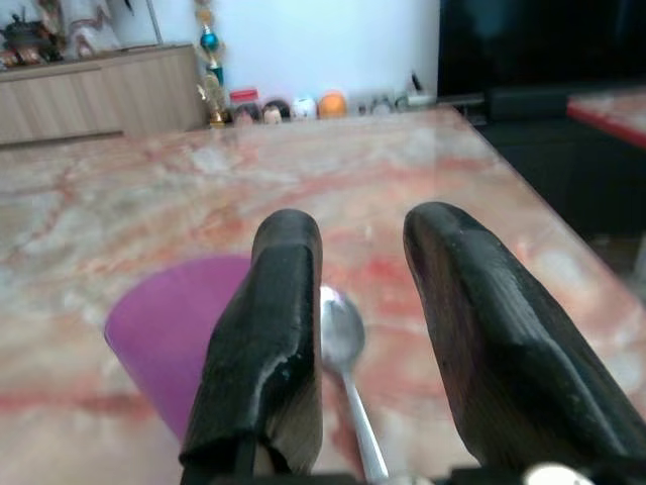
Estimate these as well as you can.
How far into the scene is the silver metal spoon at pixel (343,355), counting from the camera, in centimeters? Its depth is about 22.4 centimeters.
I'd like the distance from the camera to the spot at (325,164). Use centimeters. Estimated at 54.4 centimeters.
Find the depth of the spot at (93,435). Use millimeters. I'd estimate 199 millimeters.
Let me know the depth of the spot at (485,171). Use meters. Maybe 0.460 meters.
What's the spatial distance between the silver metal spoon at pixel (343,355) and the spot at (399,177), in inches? ~11.5 inches
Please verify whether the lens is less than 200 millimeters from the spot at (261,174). No
